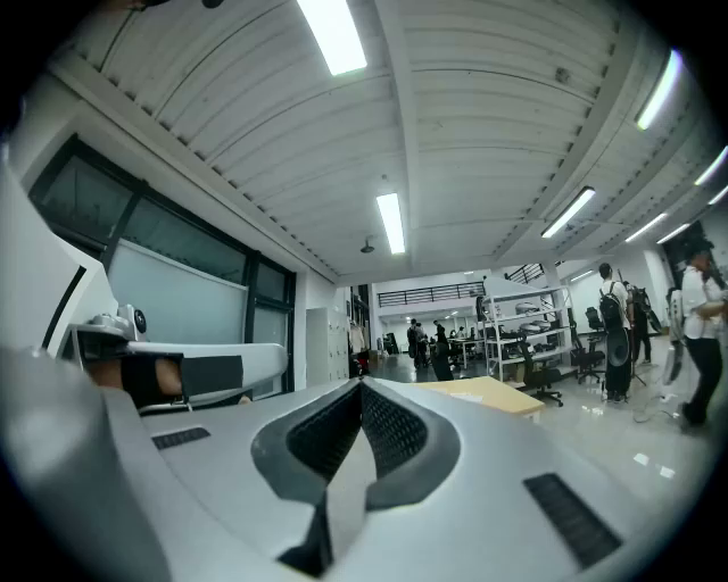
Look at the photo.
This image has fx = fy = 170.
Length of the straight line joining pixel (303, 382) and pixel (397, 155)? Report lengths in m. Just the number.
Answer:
3.18
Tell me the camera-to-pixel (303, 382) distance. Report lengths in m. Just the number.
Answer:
2.49
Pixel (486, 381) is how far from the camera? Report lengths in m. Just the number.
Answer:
1.39
